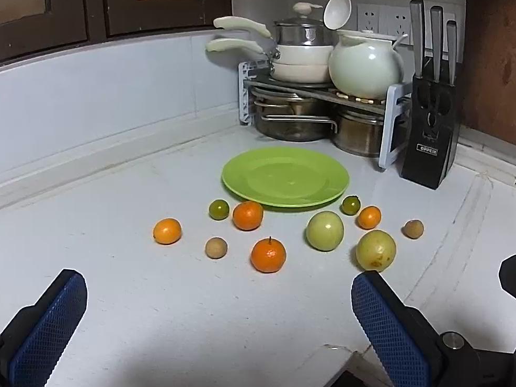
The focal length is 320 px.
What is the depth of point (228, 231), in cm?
43.7
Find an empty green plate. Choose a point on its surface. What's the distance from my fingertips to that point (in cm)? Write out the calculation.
Where the fingertips would meet: at (219, 264), depth ≈ 13.1 cm
Empty green plate: at (286, 178), depth ≈ 55.7 cm
Ahead = object depth - fingertip depth = 55.7 - 13.1 = 42.6 cm
Right of the fingertips ≈ 11.7 cm
Down from the fingertips ≈ -3.9 cm
Total distance = √(ahead² + right² + down²) = √(42.6² + 11.7² + (-3.9)²) = 44.3 cm
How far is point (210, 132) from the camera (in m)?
0.782
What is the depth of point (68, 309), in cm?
9.0
